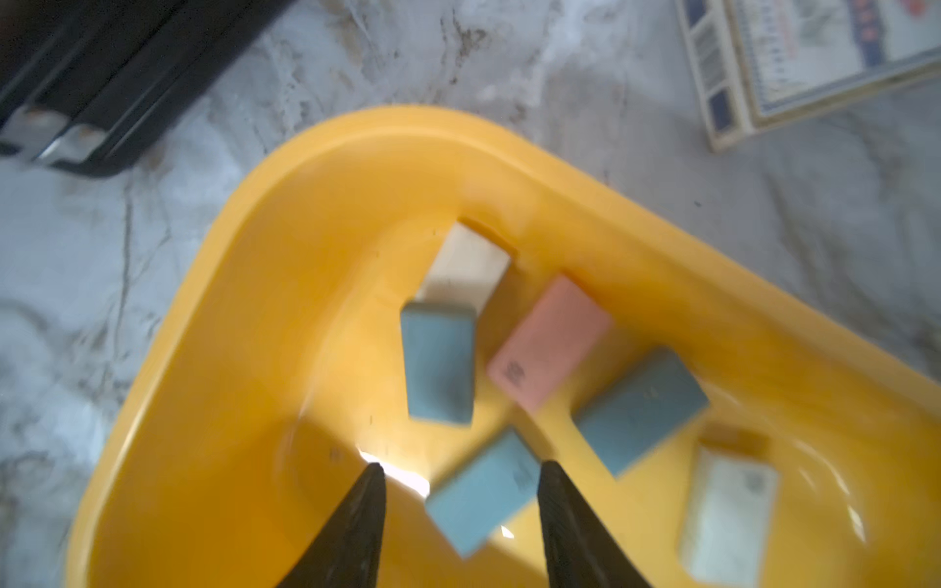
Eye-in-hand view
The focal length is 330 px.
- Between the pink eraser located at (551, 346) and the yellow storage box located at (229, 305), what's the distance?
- Best guess: 9.7cm.
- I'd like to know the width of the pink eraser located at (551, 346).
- Around 2.5cm across.
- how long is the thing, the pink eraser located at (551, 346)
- Around 4.4cm, longest side.
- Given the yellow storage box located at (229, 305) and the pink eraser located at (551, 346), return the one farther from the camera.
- The pink eraser is more distant.
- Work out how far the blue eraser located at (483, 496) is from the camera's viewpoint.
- I'd estimate 12.2cm.
